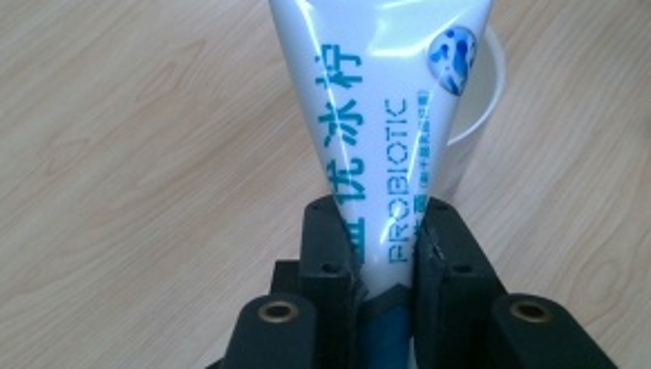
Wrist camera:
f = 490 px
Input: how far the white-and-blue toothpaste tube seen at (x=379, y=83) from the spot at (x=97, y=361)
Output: 23.1 centimeters
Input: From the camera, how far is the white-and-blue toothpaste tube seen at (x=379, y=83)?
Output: 8.5 centimeters
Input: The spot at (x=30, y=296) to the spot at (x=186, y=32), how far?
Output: 19.2 centimeters
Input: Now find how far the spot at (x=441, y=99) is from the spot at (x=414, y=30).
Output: 1.3 centimeters
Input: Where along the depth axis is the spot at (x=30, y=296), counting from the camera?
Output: 26.3 centimeters
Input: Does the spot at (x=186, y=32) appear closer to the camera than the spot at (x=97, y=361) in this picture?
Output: No
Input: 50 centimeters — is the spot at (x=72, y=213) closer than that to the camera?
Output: Yes
